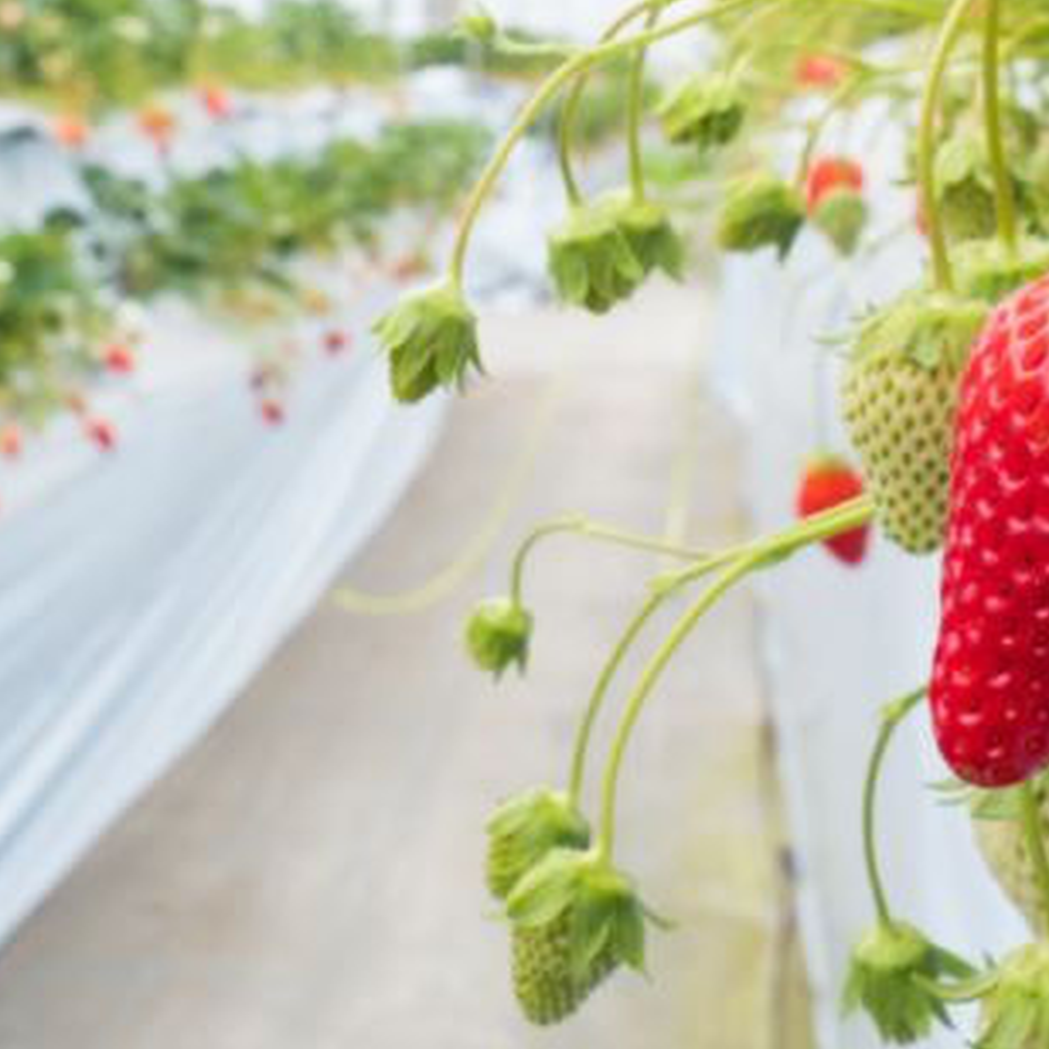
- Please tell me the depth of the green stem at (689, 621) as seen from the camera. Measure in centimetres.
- 19.9 centimeters
